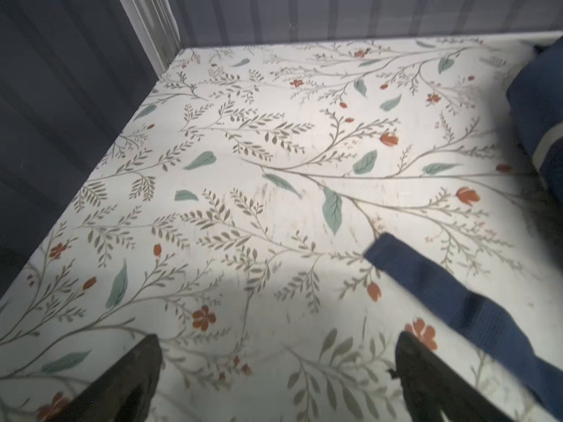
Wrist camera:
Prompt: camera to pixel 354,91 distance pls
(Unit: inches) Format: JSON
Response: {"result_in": 10.1}

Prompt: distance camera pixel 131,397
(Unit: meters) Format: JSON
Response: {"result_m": 0.079}

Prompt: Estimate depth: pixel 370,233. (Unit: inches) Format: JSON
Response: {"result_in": 6.6}

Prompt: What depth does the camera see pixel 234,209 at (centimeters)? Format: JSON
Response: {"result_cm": 19.1}

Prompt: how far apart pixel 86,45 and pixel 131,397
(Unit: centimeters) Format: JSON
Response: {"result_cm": 35.7}

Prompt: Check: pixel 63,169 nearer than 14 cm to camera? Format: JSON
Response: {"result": false}

